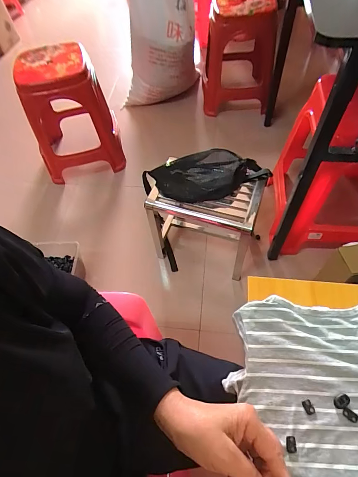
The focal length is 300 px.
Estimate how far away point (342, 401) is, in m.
0.400
